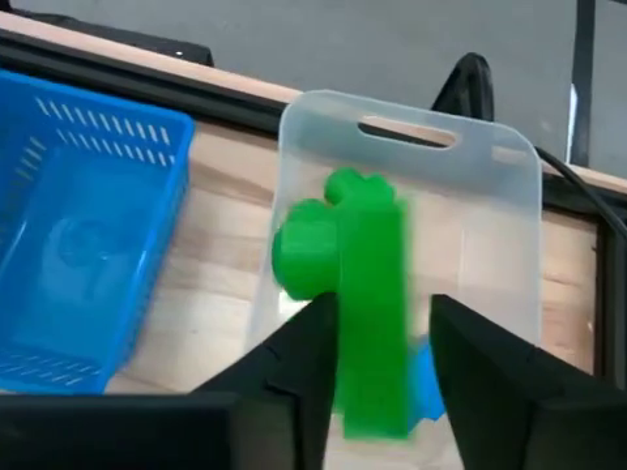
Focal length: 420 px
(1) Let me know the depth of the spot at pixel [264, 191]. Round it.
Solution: 29 cm
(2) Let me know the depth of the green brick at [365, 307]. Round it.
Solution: 11 cm
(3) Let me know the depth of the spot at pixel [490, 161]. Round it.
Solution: 25 cm
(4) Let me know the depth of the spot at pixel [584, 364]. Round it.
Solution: 27 cm
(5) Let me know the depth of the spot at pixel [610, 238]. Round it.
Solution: 29 cm
